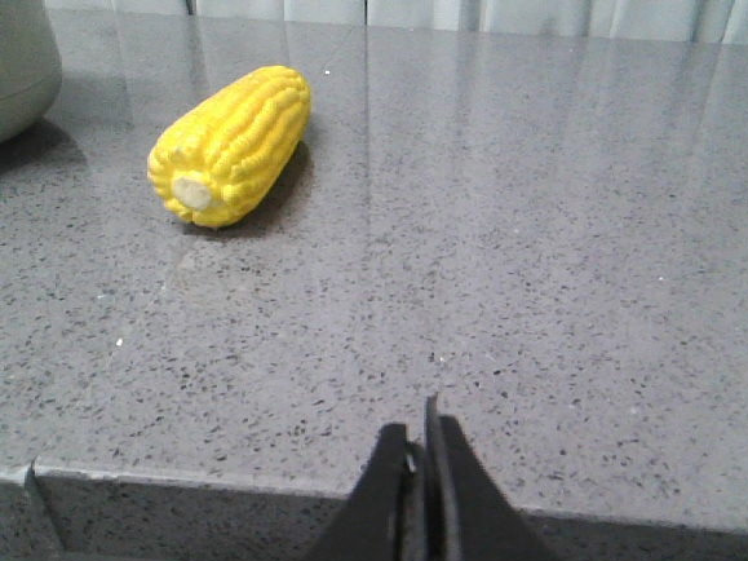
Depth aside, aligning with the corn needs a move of 8.4 centimetres left and 4.0 centimetres up.
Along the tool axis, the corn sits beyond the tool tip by 19.7 centimetres.
